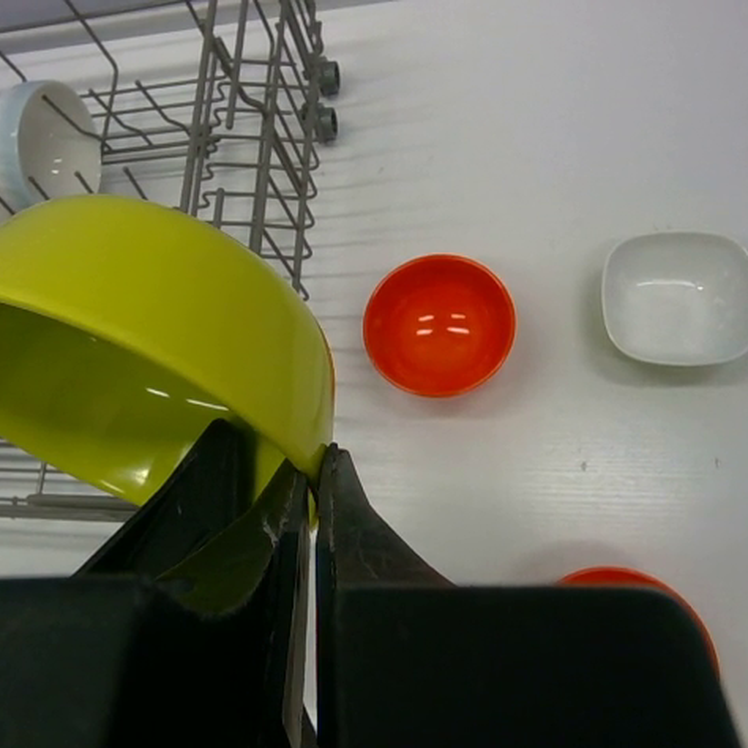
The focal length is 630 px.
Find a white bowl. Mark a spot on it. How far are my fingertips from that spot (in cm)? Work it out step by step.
Where the fingertips would meet: pixel (318, 464), depth ≈ 14.9 cm
White bowl: pixel (680, 297), depth ≈ 46.9 cm
Forward = object depth − fingertip depth = 46.9 − 14.9 = 32.0 cm
Right of the fingertips ≈ 26.3 cm
Down from the fingertips ≈ -8.4 cm
Total distance = √(forward² + right² + down²) = √(32.0² + 26.3² + (-8.4)²) = 42.3 cm
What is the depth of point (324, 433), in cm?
14.8
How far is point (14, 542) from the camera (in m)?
0.555
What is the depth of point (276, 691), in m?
0.064
